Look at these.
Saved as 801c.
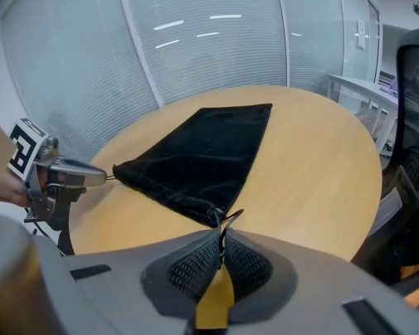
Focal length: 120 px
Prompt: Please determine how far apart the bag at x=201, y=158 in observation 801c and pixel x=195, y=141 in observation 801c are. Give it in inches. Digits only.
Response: 2.7

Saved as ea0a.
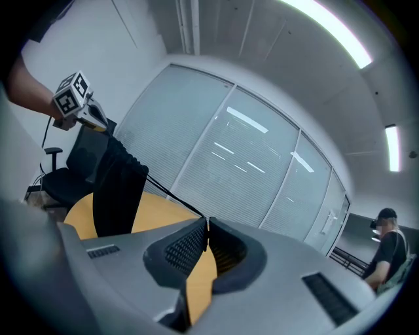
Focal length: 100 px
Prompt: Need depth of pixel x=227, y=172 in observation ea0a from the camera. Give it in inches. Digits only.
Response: 40.1

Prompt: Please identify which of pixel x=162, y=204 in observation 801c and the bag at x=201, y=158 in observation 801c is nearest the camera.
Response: pixel x=162, y=204 in observation 801c

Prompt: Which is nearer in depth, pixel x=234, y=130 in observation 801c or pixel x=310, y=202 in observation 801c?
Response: pixel x=310, y=202 in observation 801c

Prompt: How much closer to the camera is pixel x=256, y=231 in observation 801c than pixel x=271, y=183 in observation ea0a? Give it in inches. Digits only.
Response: 36.4

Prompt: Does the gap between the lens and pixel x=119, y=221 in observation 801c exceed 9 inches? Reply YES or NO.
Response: NO.

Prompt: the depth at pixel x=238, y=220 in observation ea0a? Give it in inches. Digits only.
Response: 39.6

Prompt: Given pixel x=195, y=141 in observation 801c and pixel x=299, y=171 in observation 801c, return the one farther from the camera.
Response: pixel x=195, y=141 in observation 801c

